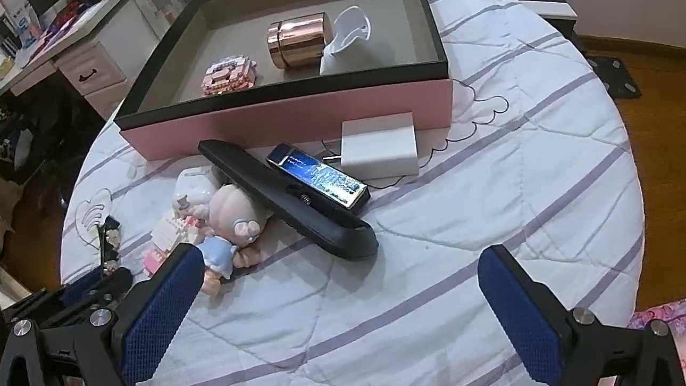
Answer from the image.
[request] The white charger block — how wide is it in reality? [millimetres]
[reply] 49 mm.
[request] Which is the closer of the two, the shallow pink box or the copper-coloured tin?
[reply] The shallow pink box.
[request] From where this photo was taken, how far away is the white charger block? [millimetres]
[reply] 211 mm.
